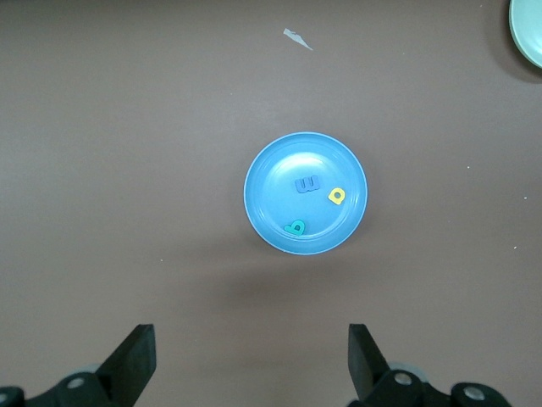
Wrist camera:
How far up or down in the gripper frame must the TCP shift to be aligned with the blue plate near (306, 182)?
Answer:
up 6.9cm
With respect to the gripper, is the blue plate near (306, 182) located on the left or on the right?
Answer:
right
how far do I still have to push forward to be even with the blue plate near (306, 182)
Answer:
38.4cm
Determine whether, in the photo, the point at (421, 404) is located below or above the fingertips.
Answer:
below
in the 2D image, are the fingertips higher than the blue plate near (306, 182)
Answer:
no
